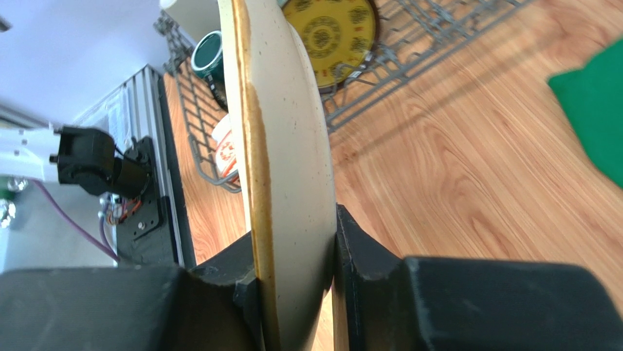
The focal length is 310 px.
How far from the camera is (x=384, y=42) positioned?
453 mm

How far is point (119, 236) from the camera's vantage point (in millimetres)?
549

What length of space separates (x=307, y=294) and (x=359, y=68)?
15.84 inches

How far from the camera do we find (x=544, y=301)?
32 mm

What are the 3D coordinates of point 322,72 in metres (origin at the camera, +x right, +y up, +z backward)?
(0.021, 0.145, -0.446)

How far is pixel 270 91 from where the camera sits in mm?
79

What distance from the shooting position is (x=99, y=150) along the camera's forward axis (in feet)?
1.52

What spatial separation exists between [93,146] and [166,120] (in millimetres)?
182

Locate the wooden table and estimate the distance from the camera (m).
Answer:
(453, 168), 0.353 m

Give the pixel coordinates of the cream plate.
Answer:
[281, 146]

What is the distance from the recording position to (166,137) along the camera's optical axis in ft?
1.99

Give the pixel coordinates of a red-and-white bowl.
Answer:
(227,150)

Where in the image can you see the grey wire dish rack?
(430, 22)

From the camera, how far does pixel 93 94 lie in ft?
2.42

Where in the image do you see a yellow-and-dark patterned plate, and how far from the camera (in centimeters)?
[333,33], 40.9 centimeters

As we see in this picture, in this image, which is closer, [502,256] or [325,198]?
[325,198]

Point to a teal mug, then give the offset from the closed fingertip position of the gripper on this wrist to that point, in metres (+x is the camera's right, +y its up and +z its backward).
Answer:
(208, 55), offset (-0.150, 0.197, -0.326)

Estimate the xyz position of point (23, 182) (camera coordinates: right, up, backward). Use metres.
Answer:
(-0.707, -0.019, -0.773)

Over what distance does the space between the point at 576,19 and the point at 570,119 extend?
0.428ft

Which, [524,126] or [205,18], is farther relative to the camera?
[205,18]

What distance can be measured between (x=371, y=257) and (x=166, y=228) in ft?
1.63

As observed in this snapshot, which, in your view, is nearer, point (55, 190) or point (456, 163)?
point (456, 163)

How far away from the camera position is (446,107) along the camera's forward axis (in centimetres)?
38.1
